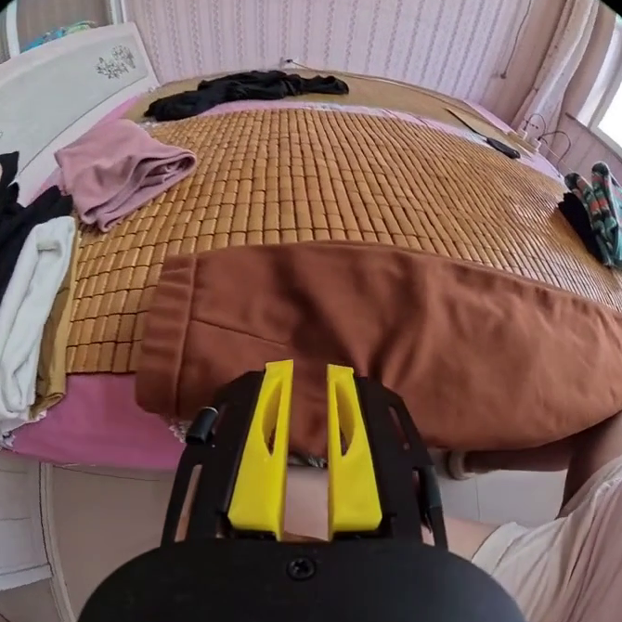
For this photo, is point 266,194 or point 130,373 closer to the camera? point 130,373
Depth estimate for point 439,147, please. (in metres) 0.566
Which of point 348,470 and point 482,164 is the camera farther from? point 482,164
